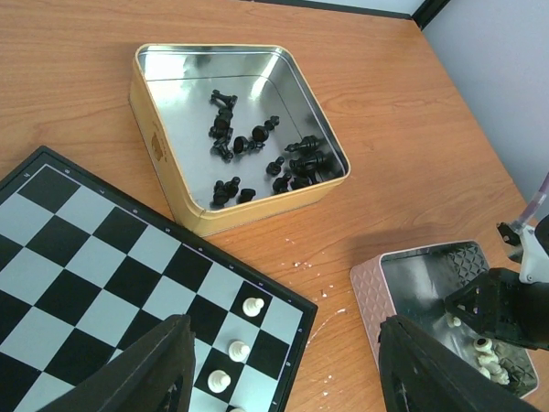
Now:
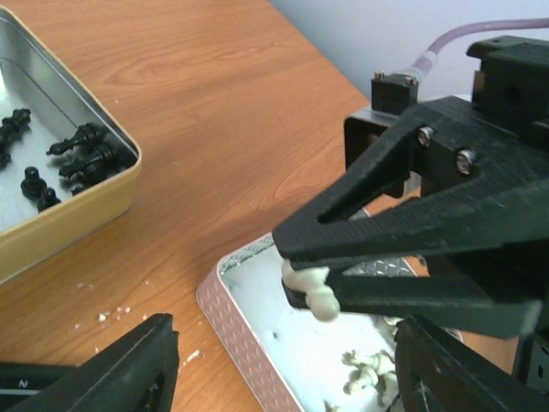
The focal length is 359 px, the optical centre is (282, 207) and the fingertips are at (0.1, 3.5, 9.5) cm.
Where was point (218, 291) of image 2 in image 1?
[375, 274]
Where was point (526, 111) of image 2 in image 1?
out of view
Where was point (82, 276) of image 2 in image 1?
[289, 234]
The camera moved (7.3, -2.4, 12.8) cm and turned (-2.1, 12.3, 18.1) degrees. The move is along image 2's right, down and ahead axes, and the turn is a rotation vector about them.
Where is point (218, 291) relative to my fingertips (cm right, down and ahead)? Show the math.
In image 1: (375, 274)
Lens distortion: small
Without the rotation = (375, 274) rotated by (2.1, -12.3, -18.1) degrees = (310, 239)
Shift in x = 310 - 218 = 92 px
Pixels from centre = 310 - 282 = 28 px
Depth = (focal length * move right - pixels from centre * move ahead) / shift = (359 * 7.3 - 28 * 12.8) / 92 = (2620.7 - 358.4) / 92 = 2262.3 / 92 = 24.6 cm
Right of the camera = (x - centre x) * depth / focal length = (218 - 282) * 24.6 / 359 = -4.4 cm
Down from the camera = (y - centre y) * depth / focal length = (291 - 207) * 24.6 / 359 = 5.8 cm
Offset = (right, down, depth) - fingertips = (-4.4, 5.8, 24.6) - (0.1, 3.5, 9.5) = (-4.5, 2.3, 15.1) cm
Between the fingers? no
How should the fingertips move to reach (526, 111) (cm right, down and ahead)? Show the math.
In image 1: out of view, so can't triangulate
Estimated depth: about 10.9 cm
Right of the camera = (x - centre x) * depth / focal length = (526 - 282) * 10.9 / 359 = 7.4 cm
Down from the camera = (y - centre y) * depth / focal length = (111 - 207) * 10.9 / 359 = -2.9 cm
Offset = (right, down, depth) - fingertips = (7.4, -2.9, 10.9) - (0.1, 3.5, 9.5) = (7.3, -6.4, 1.4) cm
Between the fingers? no
